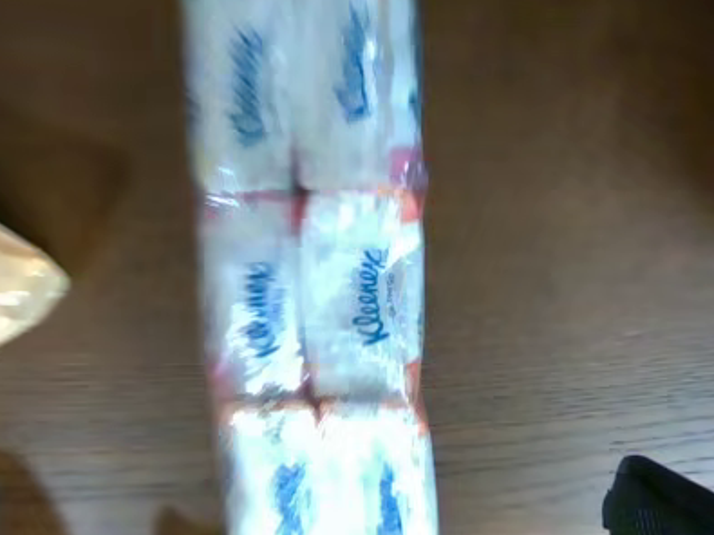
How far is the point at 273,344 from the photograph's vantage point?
15.1cm

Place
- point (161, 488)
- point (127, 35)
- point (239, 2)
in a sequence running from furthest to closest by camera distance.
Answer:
point (161, 488), point (127, 35), point (239, 2)

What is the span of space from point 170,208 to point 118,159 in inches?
1.02

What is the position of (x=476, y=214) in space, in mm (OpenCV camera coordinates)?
(42, -19, 214)

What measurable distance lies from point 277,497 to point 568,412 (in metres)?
0.123

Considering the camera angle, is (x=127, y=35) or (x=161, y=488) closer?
(x=127, y=35)

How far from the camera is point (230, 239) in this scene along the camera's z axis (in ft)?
0.489

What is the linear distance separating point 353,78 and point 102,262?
128mm

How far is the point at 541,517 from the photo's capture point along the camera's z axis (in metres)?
0.229

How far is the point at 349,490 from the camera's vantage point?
0.496ft

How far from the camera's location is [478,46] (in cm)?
20.7

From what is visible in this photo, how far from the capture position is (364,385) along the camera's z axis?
150mm

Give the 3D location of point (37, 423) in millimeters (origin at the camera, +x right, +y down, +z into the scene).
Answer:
(-126, 62, 221)

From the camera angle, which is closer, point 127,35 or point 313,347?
point 313,347

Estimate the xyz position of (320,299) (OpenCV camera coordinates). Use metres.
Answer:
(-0.009, 0.008, 0.149)

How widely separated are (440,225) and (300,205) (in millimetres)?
82

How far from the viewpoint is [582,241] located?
21.6 centimetres

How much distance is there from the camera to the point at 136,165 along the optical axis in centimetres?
21.0

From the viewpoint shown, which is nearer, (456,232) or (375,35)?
(375,35)

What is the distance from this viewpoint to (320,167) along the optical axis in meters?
0.143

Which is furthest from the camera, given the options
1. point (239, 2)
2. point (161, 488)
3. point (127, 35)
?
point (161, 488)

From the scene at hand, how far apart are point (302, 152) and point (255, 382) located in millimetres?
60

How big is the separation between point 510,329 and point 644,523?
145mm
